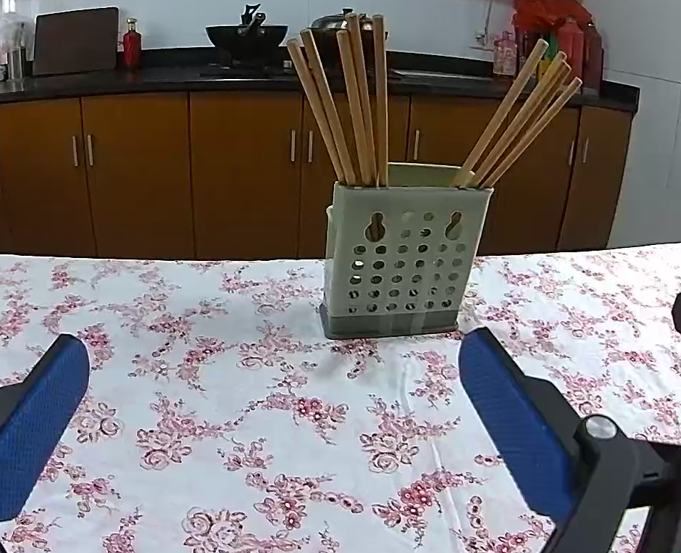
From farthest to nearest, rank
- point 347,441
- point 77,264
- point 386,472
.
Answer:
1. point 77,264
2. point 347,441
3. point 386,472

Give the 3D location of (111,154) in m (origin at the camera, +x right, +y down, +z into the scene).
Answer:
(-0.759, -0.394, 1.305)

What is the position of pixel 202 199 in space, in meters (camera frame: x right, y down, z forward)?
(-0.467, -0.257, 1.452)

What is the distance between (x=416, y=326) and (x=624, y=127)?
1.90m

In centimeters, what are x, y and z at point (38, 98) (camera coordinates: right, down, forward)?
(-100.1, -57.0, 115.1)

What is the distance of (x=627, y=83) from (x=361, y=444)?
213.9cm

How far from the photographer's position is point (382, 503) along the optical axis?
0.809 feet

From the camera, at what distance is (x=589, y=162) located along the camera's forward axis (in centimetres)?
169.6

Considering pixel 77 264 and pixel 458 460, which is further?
pixel 77 264

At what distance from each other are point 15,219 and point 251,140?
0.94 metres

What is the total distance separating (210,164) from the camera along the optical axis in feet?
4.59

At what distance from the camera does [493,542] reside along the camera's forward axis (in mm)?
220

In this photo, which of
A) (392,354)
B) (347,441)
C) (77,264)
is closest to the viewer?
(347,441)

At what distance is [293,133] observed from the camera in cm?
140.7

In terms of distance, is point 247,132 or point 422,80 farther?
point 422,80

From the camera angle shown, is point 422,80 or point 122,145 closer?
point 122,145

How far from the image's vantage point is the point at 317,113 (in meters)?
0.28

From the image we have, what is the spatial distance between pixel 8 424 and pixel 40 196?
63.71 inches

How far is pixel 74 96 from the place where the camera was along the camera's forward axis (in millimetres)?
1185

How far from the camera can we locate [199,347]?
1.182 ft

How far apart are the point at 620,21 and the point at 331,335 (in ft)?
7.13

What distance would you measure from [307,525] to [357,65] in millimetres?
274

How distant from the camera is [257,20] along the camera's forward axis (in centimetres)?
130.0
